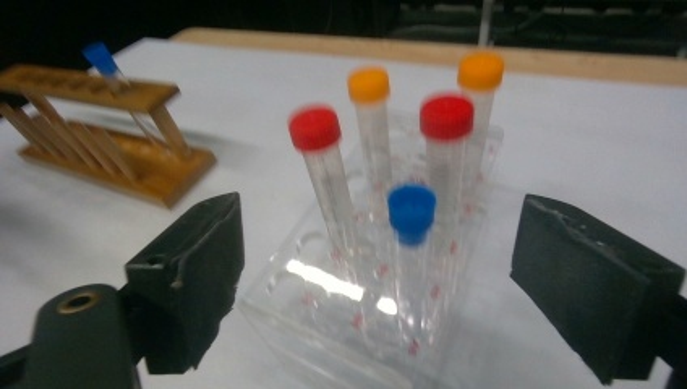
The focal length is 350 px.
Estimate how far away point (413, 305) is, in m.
0.143
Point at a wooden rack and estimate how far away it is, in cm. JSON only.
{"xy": [149, 166], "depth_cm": 33.4}
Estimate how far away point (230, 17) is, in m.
1.604
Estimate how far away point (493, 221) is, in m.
0.248
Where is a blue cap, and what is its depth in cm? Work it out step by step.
Position in the image: (410, 198)
Opposite edges: (411, 185), (411, 245)
Size in pixels = 245 - 185 = 60 px
Physical size ≈ 2.1 cm
Depth = focal length * physical size / size in pixels = 350 * 2.1 / 60 = 12.2 cm
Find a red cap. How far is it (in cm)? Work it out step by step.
Position in the image: (313, 123)
Opposite edges: (289, 128), (339, 128)
Size in pixels = 339 - 289 = 50 px
Physical size ≈ 2.0 cm
Depth = focal length * physical size / size in pixels = 350 * 2.0 / 50 = 14.0 cm
